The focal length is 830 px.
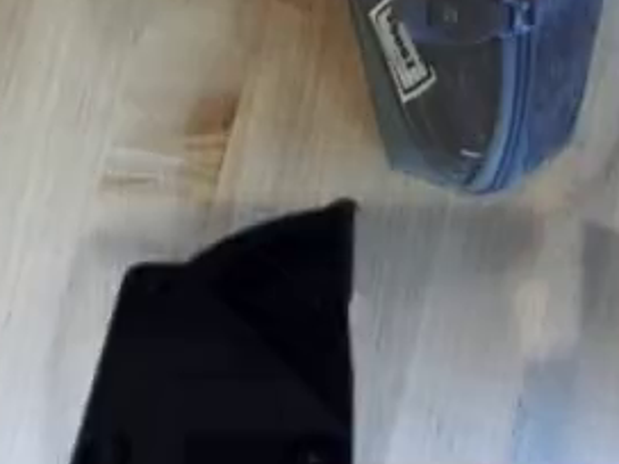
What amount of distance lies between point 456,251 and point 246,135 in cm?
9.7

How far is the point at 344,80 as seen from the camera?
0.338 metres

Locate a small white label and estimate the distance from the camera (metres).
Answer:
[401,48], 0.295 metres

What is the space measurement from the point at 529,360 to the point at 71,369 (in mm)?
180

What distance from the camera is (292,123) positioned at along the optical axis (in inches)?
13.28

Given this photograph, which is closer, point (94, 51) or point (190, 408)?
point (190, 408)

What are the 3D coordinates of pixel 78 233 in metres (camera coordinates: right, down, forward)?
(-0.092, 0.000, 0.338)

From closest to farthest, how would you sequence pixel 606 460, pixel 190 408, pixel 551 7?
pixel 190 408, pixel 551 7, pixel 606 460

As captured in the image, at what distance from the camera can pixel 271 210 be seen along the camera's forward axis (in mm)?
335

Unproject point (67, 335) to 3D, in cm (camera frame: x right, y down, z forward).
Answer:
(-9.5, 4.0, 33.6)

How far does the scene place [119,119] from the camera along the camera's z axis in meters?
0.340

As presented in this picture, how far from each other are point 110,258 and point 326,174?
9.2 centimetres

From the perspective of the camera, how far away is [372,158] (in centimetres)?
33.5

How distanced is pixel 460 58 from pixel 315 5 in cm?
9.5

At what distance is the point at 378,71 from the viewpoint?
1.030ft

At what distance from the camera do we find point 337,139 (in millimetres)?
336

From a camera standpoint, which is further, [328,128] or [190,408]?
[328,128]

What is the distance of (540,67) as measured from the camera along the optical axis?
0.258 meters
